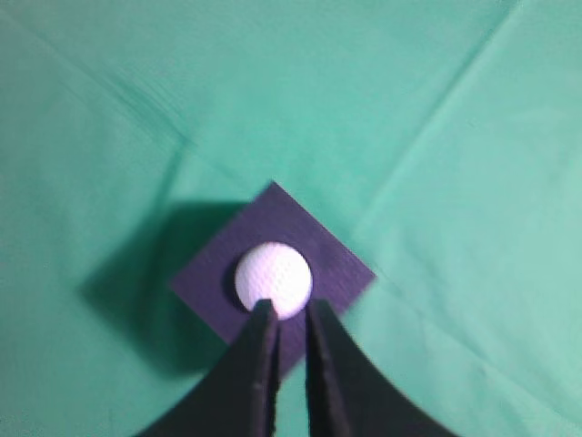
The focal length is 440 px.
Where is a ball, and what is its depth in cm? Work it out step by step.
Pixel: (274, 277)
Edges: (237, 268), (311, 290)
Apparent span = sqrt((311 - 237)^2 + (290 - 268)^2) = 77 px
True span: about 4.1 cm
Distance = focal length * true span / apparent span = 440 * 4.1 / 77 = 23.4 cm
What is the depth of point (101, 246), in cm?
32.2
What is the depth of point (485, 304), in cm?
32.4
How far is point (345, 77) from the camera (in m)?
0.350
